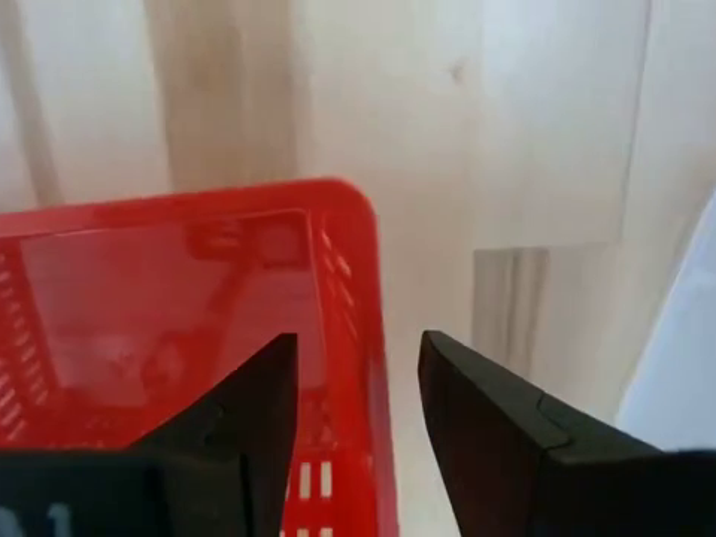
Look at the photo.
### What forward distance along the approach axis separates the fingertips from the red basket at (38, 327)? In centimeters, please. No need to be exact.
Approximately 5 centimeters

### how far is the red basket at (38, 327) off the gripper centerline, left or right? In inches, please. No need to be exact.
4 inches to the left

